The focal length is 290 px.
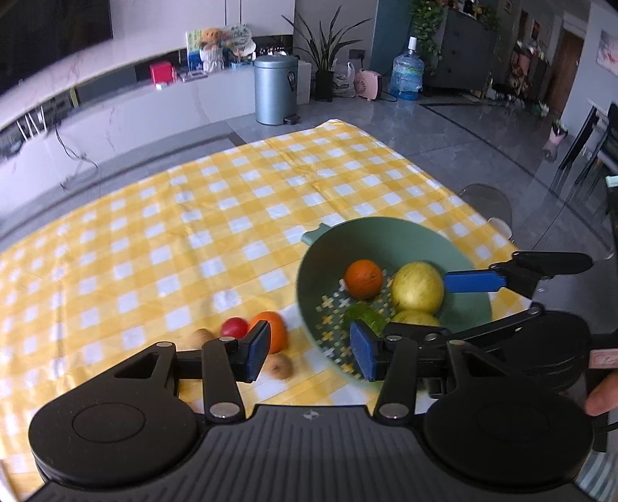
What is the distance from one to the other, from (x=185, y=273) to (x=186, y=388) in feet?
0.498

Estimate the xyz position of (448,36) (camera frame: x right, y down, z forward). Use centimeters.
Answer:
(124.1, -199.6, 179.3)

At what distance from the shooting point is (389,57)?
2056mm

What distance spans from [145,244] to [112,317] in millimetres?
125

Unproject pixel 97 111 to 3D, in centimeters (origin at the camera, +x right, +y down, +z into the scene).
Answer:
(-114.8, -79.3, 108.4)

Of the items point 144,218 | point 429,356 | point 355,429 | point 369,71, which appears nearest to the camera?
point 355,429

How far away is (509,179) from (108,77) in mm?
2507

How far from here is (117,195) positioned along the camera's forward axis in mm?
446

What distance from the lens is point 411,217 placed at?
0.435 metres

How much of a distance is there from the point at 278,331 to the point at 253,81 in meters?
1.691

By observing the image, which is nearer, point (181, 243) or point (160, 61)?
point (181, 243)

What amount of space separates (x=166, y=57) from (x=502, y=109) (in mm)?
3526

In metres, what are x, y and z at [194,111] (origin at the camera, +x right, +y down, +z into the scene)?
(-0.672, -0.854, 1.424)

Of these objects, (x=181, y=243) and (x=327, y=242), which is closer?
(x=327, y=242)

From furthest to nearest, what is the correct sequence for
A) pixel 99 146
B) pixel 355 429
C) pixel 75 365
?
pixel 99 146
pixel 75 365
pixel 355 429

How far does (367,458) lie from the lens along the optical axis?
4.6 cm

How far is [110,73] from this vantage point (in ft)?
3.712

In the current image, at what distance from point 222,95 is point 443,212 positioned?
1.517 meters

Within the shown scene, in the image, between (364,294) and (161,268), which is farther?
(161,268)

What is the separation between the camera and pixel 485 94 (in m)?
2.673

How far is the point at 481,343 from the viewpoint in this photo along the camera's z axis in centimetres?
12.3

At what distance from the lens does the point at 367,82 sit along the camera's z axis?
185.8 centimetres

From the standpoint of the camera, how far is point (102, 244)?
370mm
